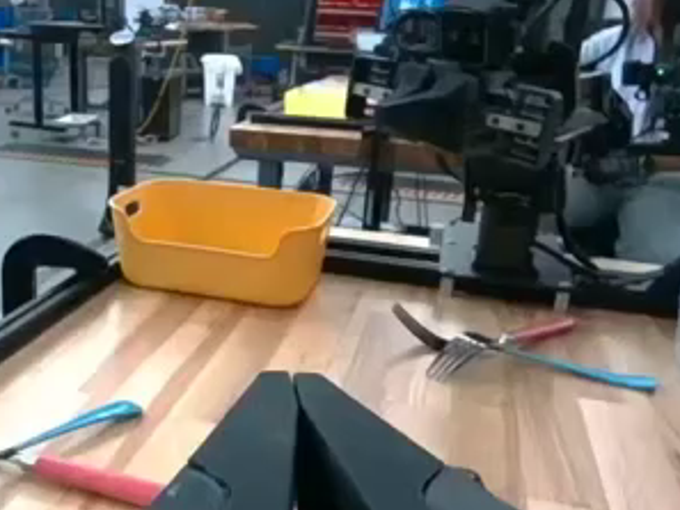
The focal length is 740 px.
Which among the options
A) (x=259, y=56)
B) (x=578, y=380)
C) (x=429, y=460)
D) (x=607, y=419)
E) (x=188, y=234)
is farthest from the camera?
(x=259, y=56)

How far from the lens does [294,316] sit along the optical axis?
25.94 inches

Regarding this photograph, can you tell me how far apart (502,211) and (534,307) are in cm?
9.7

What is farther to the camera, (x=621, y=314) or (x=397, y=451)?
(x=621, y=314)

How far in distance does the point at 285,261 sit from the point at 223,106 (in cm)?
530.8

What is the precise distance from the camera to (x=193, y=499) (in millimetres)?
64

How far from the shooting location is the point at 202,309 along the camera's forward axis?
0.655 meters

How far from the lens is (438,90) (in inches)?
22.85

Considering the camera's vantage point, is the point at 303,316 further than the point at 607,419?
Yes

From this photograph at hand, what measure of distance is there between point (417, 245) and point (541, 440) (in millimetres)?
382

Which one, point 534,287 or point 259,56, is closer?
point 534,287

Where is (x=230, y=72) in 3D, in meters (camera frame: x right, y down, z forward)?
(-0.843, -1.385, 5.604)

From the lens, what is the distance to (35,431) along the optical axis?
0.437 meters

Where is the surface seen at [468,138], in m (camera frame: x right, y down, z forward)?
(0.095, -0.089, 0.589)

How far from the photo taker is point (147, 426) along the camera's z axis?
1.507 feet

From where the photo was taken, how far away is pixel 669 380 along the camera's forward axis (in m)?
0.608

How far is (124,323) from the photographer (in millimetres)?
610

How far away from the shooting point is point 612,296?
752 mm

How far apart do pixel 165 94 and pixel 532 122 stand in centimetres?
554.4

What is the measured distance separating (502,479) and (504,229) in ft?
1.132

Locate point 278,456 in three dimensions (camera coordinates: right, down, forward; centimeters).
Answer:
(-0.6, 2.1, 7.6)

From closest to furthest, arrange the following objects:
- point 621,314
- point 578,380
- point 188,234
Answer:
point 578,380 < point 621,314 < point 188,234

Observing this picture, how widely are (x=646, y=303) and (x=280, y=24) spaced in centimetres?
511.5
